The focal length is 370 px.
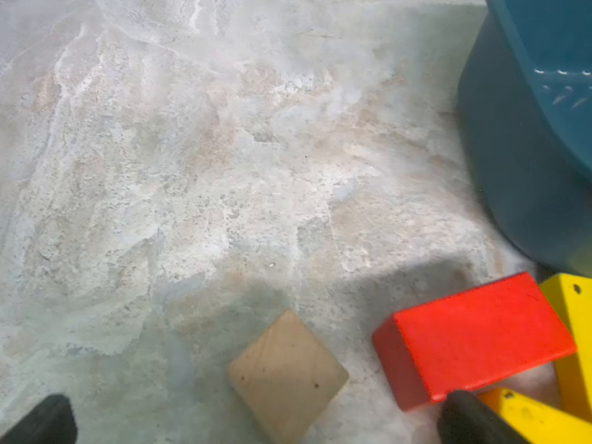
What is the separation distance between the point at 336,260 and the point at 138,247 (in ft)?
0.296

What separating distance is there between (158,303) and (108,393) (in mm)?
35

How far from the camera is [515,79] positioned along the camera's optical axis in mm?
154

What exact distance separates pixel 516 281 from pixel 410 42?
0.171m

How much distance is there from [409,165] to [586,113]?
11.6 cm

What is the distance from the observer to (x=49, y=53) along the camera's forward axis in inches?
8.52

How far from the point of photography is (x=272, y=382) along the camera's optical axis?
4.74 inches

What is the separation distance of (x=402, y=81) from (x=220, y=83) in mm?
113

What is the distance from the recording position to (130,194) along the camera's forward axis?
17.7 cm

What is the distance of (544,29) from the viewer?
227mm

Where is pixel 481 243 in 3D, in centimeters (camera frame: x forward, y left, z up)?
(18.6, -8.6, -0.9)

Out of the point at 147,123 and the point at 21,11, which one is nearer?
the point at 147,123

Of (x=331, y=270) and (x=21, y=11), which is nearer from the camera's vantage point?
(x=331, y=270)

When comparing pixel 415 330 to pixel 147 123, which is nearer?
pixel 415 330

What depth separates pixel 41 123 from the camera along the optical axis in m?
0.191

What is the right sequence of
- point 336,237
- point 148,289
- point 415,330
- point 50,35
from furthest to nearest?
point 50,35 → point 336,237 → point 148,289 → point 415,330

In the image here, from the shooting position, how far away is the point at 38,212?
16.7 cm

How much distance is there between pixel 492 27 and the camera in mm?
175

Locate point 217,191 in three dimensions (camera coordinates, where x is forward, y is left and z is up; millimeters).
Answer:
(183, 40, 14)

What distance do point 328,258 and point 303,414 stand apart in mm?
69

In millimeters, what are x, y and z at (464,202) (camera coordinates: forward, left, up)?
(195, -83, 10)

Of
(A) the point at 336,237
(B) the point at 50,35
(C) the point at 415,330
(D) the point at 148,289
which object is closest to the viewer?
(C) the point at 415,330

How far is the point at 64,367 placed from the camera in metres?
0.140
